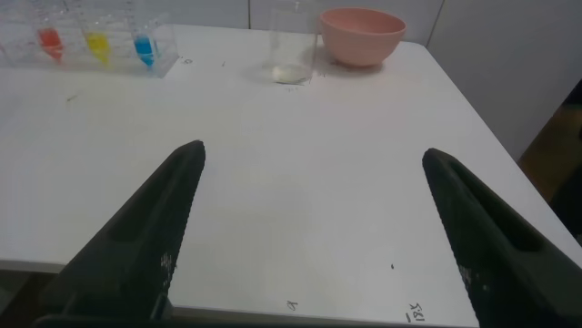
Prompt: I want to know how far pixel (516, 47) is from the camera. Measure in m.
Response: Roughly 0.658 meters

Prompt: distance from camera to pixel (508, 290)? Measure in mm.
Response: Roughly 72 millimeters

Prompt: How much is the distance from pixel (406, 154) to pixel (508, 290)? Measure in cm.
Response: Roughly 29.7 centimeters

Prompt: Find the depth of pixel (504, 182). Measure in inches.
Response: Roughly 12.8 inches

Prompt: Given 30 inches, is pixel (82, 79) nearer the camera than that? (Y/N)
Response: Y

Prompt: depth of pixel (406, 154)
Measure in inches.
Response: Roughly 13.9 inches

